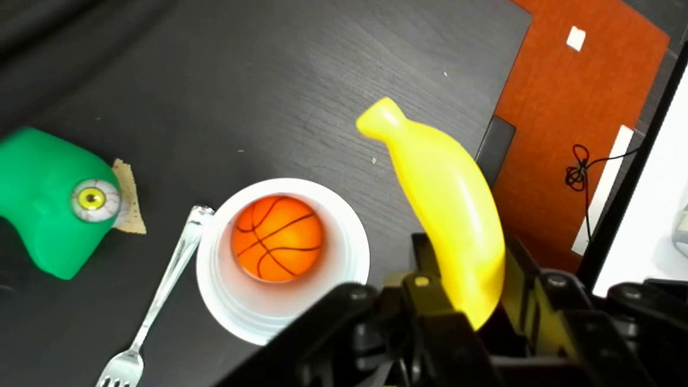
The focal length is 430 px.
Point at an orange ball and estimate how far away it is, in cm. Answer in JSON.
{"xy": [277, 233], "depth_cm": 30.3}
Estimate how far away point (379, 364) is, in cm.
12.5
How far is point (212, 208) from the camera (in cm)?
34.9
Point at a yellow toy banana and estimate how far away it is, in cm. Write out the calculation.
Position in the image: (441, 178)
Edges: (419, 219), (486, 183)
Apparent size = sqrt((486 - 419)^2 + (219 - 183)^2) = 76 px
True size: about 2.7 cm
Depth = focal length * true size / apparent size = 430 * 2.7 / 76 = 15.3 cm
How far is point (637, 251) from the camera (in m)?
0.626
